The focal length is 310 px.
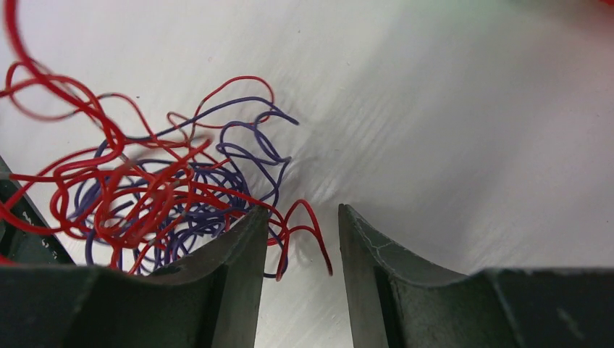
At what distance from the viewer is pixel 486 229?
0.129 meters

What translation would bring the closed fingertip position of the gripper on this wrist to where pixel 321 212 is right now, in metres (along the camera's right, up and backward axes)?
(0.010, -0.002, -0.009)

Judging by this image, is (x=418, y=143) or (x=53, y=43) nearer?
(x=418, y=143)

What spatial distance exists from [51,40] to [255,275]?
0.929ft

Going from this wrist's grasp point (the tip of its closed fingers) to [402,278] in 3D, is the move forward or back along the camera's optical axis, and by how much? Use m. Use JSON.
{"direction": "back", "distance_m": 0.088}

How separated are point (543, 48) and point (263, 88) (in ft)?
0.422

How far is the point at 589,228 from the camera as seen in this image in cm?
11.6

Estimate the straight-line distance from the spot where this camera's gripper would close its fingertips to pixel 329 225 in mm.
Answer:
17

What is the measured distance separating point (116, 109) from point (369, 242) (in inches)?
8.30

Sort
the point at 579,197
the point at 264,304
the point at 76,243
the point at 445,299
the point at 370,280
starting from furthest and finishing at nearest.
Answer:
the point at 76,243, the point at 264,304, the point at 579,197, the point at 370,280, the point at 445,299

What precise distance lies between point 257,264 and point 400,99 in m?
0.097

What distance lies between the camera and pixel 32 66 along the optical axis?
26.6 cm

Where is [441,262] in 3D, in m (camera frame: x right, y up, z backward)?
(0.059, -0.038, -0.136)

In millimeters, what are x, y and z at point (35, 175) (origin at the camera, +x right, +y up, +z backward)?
(-226, 0, -260)

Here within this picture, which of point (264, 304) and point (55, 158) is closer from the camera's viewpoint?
point (264, 304)

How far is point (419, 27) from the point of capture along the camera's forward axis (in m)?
0.142

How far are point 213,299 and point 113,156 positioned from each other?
186mm

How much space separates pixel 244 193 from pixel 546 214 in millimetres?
138

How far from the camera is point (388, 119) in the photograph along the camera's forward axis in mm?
147

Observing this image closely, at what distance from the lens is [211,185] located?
167 mm

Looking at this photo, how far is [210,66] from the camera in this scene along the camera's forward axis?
190 millimetres

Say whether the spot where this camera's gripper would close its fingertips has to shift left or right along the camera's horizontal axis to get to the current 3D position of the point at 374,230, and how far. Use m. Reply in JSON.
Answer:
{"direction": "right", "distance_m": 0.025}

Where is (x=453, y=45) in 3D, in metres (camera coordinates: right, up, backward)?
(0.065, 0.057, -0.136)

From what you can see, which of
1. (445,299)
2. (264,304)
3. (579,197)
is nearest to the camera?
(445,299)

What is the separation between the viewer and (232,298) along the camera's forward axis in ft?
0.245

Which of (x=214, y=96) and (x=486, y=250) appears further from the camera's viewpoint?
(x=214, y=96)

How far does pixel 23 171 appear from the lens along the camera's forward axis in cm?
26.7
